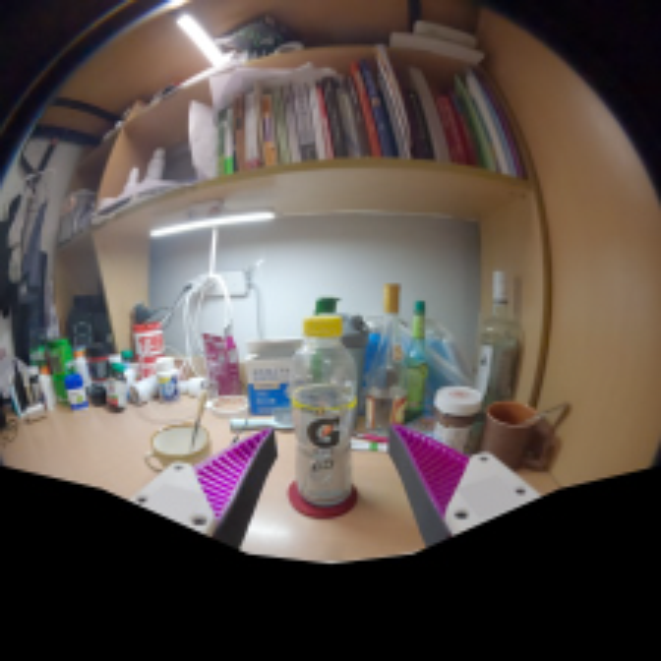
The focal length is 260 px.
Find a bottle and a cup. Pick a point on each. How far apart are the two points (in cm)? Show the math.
Bottle: at (323, 385), depth ≈ 23.9 cm
Cup: at (169, 444), depth ≈ 30.7 cm
Difference across the image ≈ 27.1 cm
Depth difference = 30.7 - 23.9 = 6.8 cm
Straight-line distance = √(difference across the image² + depth difference²) = √(27.1² + 6.8²) = 27.9 cm
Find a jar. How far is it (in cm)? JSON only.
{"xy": [455, 408], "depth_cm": 34.4}
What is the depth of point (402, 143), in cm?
32.4
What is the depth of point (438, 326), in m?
0.484
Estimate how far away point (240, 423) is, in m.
0.462
